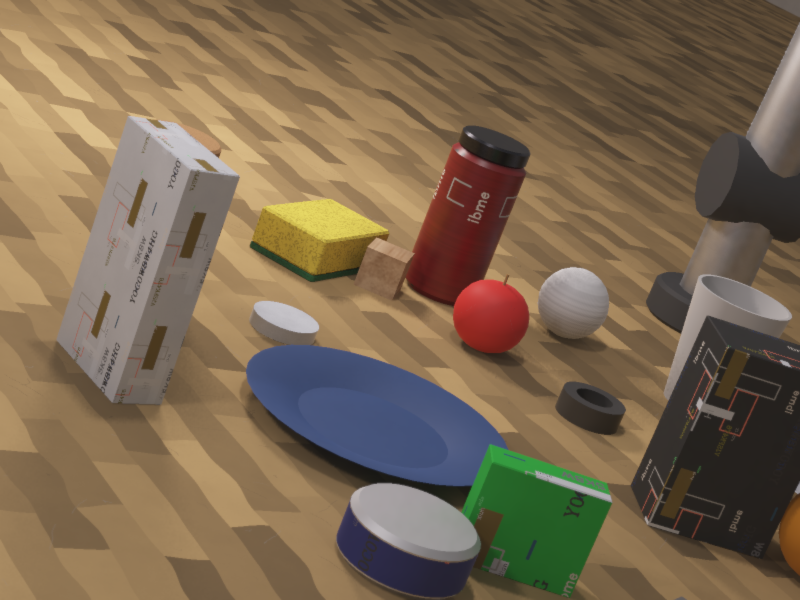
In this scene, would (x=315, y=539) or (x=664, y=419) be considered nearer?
(x=315, y=539)

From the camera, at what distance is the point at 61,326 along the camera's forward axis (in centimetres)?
121.0

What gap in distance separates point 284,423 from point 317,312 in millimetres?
241

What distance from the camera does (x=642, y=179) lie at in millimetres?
2381

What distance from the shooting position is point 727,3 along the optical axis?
4931 mm

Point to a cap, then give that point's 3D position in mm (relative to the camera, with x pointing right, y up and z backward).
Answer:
(283,323), at (-90, -18, -1367)

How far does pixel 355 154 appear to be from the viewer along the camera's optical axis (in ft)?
6.443

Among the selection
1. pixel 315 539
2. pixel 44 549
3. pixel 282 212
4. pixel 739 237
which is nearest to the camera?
pixel 44 549

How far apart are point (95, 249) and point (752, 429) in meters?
0.481

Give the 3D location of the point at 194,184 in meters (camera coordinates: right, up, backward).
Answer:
(-0.129, 0.073, -1.109)

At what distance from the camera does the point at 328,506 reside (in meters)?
1.129

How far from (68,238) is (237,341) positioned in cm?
17.8

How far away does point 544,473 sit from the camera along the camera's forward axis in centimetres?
110.9

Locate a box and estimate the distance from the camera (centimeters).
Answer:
[726, 442], 126.5 centimeters

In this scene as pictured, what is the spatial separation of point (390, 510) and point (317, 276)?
475mm

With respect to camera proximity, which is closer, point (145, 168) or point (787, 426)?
point (145, 168)

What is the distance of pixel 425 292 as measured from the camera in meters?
1.583

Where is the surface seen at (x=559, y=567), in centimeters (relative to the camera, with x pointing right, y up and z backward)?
(10.1, -17.0, -112.2)

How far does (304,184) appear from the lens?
5.850 ft
